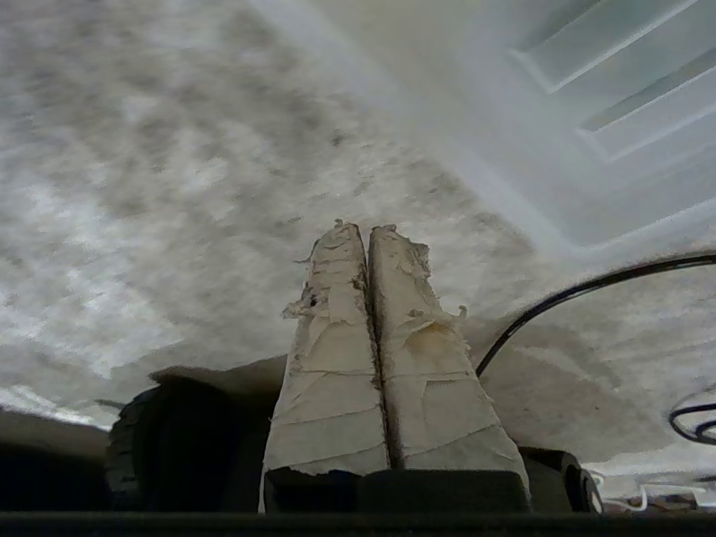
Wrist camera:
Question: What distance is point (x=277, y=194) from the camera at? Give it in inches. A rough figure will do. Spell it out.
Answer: eleven inches

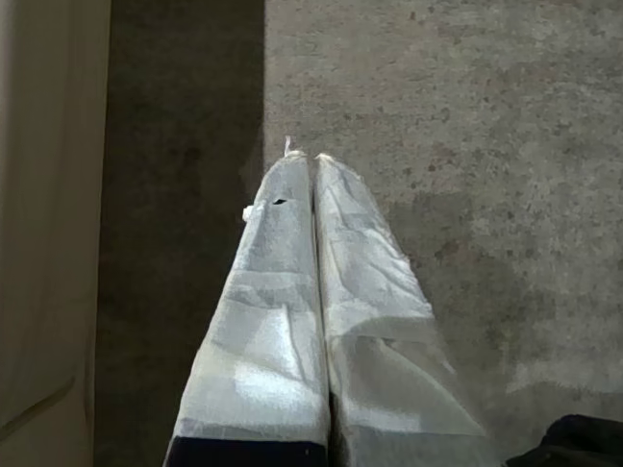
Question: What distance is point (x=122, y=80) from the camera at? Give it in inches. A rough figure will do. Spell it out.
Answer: twenty-four inches

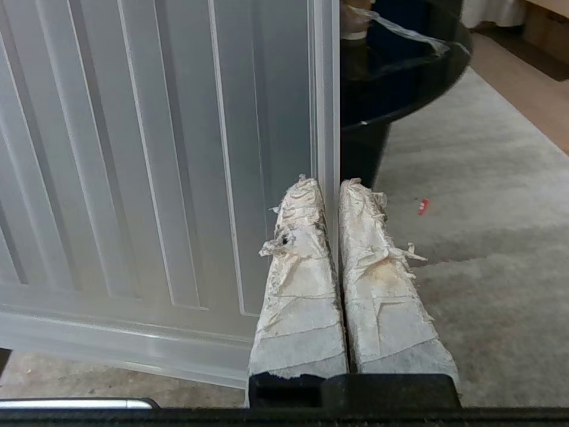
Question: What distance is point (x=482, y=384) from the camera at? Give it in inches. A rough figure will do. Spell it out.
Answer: twenty-seven inches

